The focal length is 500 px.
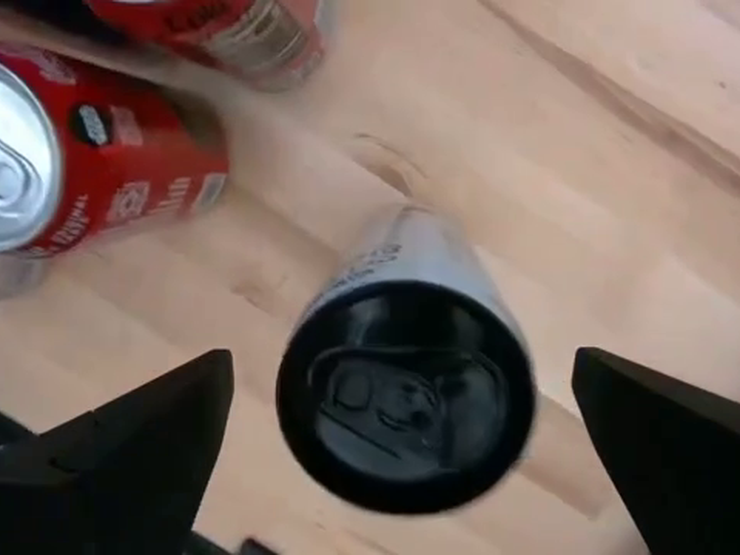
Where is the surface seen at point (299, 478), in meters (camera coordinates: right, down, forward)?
(-0.040, 0.115, 0.284)

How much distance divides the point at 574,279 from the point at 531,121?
7.9 cm

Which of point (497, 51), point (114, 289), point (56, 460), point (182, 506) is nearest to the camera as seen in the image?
point (56, 460)

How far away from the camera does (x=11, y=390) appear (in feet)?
0.947

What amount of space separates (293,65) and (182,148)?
0.189ft

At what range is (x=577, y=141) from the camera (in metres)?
0.232

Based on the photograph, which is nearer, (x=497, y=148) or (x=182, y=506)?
(x=182, y=506)

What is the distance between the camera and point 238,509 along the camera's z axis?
0.292m

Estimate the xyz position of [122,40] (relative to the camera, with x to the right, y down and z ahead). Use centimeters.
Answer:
(-12.1, -11.6, 23.9)

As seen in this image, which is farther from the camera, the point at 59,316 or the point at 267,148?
the point at 59,316

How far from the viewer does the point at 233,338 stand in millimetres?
269

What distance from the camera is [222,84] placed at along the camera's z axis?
0.240m

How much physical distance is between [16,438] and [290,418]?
0.915 ft

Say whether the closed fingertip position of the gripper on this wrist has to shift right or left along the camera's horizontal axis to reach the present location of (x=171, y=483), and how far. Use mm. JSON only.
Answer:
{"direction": "left", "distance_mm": 40}

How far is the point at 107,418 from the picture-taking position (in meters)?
0.071

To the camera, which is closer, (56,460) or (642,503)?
(56,460)

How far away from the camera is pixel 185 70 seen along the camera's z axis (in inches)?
9.44

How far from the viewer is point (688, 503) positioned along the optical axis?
0.248 ft

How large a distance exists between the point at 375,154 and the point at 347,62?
0.044m

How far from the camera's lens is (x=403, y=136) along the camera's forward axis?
0.782 ft

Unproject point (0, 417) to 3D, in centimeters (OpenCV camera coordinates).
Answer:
(-22.3, 8.4, 29.3)

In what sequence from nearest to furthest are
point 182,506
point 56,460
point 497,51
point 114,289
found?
point 56,460 → point 182,506 → point 497,51 → point 114,289

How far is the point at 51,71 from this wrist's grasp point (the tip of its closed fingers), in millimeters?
128

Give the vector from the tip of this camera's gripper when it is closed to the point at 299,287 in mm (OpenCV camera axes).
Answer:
(-45, -14, 150)

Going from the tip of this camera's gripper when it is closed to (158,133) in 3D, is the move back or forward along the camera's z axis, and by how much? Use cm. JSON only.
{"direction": "forward", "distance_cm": 6.4}

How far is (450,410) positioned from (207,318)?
0.643 feet

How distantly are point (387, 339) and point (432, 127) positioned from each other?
16.2cm
